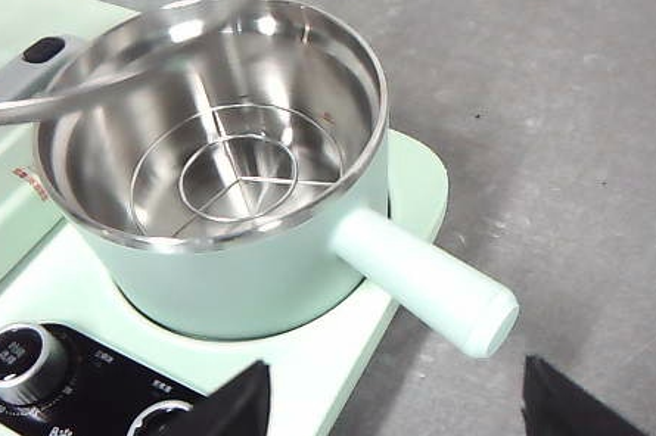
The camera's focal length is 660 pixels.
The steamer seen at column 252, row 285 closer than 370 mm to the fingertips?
Yes.
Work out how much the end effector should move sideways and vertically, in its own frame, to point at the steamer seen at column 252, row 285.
62 mm to the left / 57 mm down.
